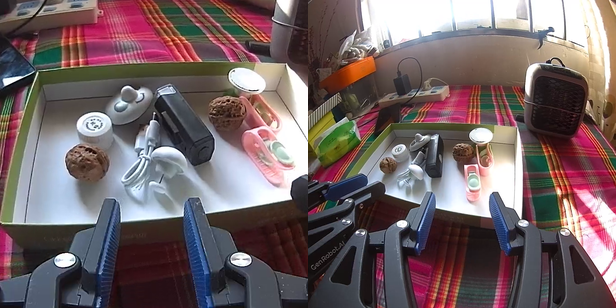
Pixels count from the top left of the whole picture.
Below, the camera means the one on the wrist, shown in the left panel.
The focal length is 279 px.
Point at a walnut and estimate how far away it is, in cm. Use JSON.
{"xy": [87, 161], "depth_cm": 17.5}
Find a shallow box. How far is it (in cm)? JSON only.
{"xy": [25, 145], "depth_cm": 18.4}
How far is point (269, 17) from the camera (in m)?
0.444
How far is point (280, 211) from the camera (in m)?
0.155
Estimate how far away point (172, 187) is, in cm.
19.3
